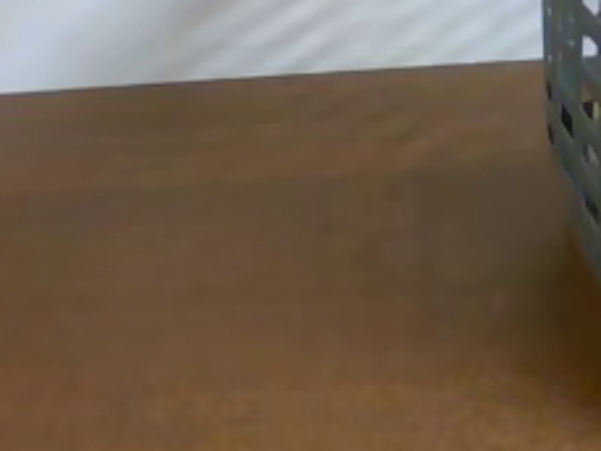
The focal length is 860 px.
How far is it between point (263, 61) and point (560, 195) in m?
0.255

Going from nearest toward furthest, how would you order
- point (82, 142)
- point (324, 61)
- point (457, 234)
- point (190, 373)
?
point (190, 373) → point (457, 234) → point (82, 142) → point (324, 61)

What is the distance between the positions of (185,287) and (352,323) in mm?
87

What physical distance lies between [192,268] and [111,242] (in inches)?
2.11

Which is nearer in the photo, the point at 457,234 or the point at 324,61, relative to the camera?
the point at 457,234

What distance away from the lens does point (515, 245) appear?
430mm

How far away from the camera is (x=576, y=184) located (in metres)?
0.401

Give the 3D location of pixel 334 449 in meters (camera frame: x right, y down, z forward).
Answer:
(0.012, 0.084, 0.327)

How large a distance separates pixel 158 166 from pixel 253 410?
8.61 inches

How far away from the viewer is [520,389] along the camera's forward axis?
0.348 metres

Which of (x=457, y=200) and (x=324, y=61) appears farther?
(x=324, y=61)

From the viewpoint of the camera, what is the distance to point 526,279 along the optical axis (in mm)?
407

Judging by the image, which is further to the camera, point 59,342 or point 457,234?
point 457,234

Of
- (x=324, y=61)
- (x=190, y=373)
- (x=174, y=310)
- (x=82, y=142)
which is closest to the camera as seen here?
(x=190, y=373)

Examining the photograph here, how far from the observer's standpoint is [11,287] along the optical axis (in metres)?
0.427

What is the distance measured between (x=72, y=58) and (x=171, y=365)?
336mm

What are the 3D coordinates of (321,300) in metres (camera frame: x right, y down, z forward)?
(0.009, 0.034, 0.402)

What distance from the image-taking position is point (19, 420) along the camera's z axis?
34.8cm

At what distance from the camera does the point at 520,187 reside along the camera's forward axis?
475mm

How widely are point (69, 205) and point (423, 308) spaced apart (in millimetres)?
218

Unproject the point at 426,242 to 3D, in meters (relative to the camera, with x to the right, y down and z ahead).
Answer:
(0.063, 0.008, 0.436)

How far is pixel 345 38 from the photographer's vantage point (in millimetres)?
618

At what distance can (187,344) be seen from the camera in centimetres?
38.2
